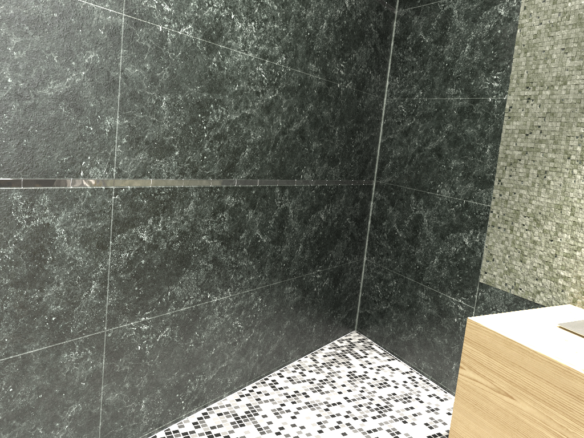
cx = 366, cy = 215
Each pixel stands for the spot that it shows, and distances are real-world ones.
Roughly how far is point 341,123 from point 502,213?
1.07m

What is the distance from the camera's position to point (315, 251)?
292 centimetres

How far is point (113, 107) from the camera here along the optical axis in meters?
1.67

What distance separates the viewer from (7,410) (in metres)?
1.54

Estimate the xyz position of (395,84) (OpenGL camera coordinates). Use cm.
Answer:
(19, 85, -325)

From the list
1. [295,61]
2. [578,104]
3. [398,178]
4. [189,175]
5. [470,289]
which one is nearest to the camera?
[189,175]

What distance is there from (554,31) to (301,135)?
1.31 meters

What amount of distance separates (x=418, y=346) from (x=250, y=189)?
1415mm

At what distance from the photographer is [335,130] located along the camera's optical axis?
2877mm

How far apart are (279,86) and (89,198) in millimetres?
1045

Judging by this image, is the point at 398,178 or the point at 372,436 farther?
the point at 398,178

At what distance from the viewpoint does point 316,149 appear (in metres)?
2.75

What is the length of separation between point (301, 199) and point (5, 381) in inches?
59.8

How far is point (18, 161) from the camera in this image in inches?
56.9

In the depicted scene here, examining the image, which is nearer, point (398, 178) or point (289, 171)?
point (289, 171)

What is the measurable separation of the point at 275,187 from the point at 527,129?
1264mm

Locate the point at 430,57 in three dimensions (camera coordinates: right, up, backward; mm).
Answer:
(381, 944, -2977)

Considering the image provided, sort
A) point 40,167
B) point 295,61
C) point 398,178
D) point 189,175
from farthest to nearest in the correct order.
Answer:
point 398,178 > point 295,61 > point 189,175 > point 40,167

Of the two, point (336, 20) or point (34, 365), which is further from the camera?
point (336, 20)

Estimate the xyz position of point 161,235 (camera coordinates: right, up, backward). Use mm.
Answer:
(-798, -80, -1934)

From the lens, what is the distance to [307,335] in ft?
9.85

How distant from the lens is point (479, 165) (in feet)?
8.66

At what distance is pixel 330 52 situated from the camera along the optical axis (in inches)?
106
